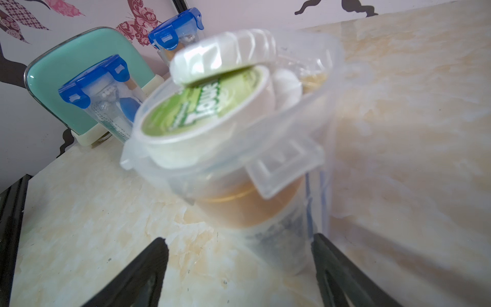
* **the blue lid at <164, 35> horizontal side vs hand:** left
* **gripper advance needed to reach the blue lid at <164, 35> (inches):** 9
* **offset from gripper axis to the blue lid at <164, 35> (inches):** left by 4, then up by 4
